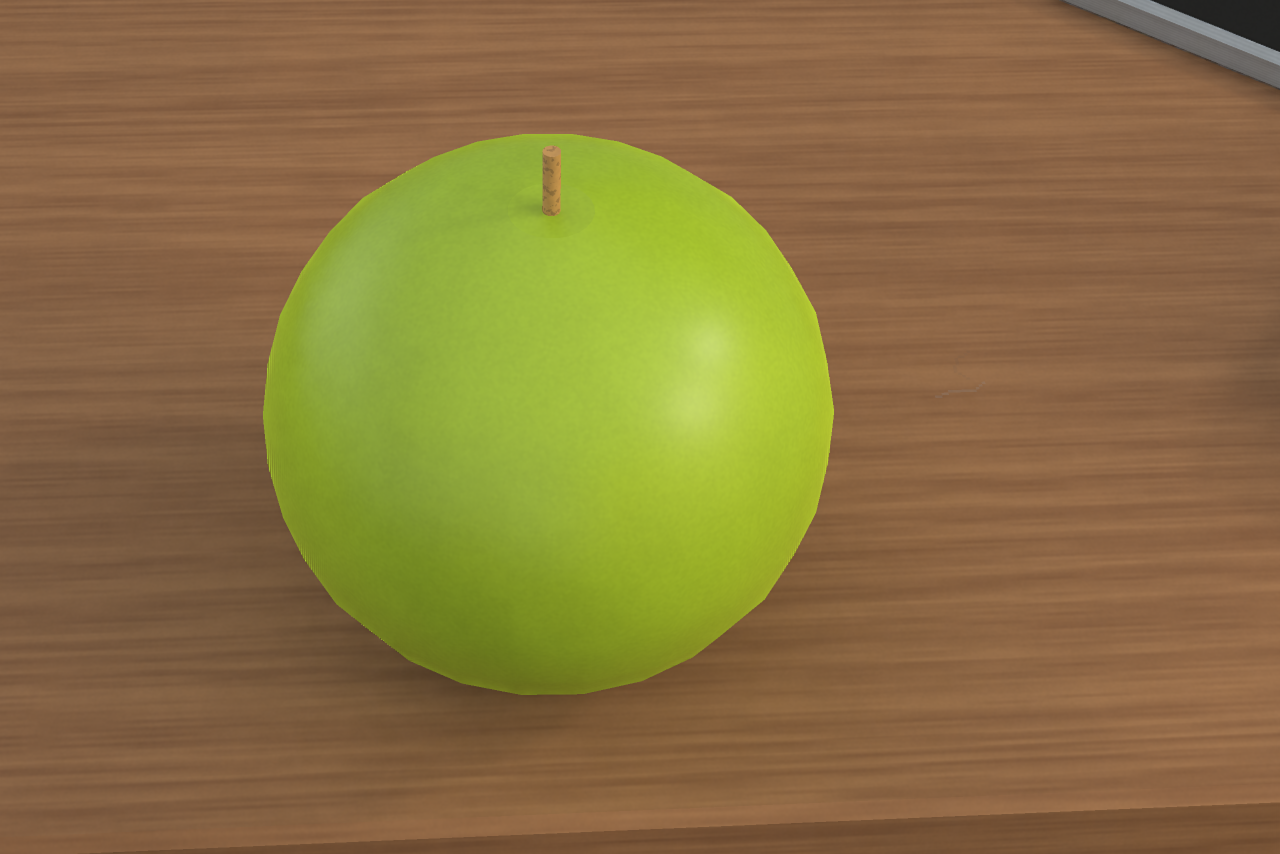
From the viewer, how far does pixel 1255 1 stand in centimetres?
50.9

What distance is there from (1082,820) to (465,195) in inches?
5.13

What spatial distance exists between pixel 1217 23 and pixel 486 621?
23.6cm

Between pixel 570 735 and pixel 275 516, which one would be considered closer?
pixel 570 735

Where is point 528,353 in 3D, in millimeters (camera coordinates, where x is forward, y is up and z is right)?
(332, 10, -15)

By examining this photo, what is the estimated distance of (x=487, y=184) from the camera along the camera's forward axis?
35.1 centimetres

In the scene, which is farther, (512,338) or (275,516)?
(275,516)

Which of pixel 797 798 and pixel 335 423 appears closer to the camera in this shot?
pixel 335 423

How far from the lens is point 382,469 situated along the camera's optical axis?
1.105ft

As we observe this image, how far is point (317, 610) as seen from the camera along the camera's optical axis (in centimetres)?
39.4

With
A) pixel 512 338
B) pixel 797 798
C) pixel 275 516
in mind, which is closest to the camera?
pixel 512 338

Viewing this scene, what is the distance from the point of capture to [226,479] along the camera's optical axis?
0.414 meters

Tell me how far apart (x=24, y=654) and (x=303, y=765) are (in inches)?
1.93

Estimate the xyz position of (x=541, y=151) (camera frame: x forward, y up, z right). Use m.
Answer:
(0.358, 0.039, -0.014)

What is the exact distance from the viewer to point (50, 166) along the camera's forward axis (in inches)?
18.55

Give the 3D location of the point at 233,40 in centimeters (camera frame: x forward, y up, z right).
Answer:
(50.2, 7.7, -8.1)

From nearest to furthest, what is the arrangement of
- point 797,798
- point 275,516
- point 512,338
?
point 512,338, point 797,798, point 275,516

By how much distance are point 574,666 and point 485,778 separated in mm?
31

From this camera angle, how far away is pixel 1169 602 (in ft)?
1.315

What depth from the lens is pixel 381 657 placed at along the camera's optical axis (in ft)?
1.271

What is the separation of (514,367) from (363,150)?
15.7 cm

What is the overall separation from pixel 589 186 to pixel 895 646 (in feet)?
0.304

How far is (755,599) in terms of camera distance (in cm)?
36.2
